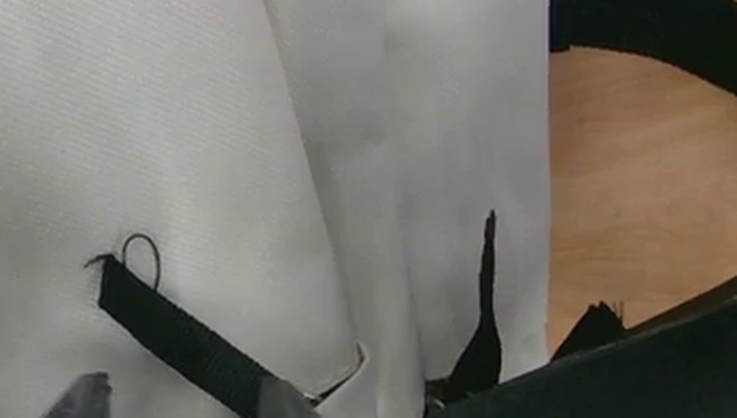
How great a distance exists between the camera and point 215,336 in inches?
6.48

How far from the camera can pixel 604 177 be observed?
0.867ft

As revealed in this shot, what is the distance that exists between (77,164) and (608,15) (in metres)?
0.16

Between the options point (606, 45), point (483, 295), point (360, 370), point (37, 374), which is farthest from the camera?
point (606, 45)

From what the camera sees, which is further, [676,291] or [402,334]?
[676,291]

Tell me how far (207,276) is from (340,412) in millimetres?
42

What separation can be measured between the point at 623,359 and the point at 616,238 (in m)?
0.09

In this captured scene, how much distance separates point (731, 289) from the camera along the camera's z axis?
7.22 inches

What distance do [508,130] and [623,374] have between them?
2.36 inches

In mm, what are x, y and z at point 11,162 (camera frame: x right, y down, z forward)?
(-57, -8, 140)

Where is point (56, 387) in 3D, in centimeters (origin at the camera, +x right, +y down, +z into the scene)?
(-5.4, 3.1, 15.1)

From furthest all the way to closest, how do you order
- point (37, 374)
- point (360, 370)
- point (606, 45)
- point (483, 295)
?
point (606, 45)
point (483, 295)
point (360, 370)
point (37, 374)

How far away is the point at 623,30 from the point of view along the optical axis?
0.855 feet

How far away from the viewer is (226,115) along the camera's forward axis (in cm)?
16.0

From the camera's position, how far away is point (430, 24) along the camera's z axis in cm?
19.5

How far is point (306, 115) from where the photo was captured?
0.580 ft

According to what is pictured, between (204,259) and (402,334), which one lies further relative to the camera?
(402,334)

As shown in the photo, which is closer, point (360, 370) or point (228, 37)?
point (228, 37)

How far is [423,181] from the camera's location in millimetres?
200

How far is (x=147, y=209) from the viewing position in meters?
0.15

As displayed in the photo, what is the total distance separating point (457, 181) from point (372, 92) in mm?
32

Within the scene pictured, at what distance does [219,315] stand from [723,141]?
0.17 metres

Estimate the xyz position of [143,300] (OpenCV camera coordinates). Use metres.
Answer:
(-0.040, 0.016, 0.157)
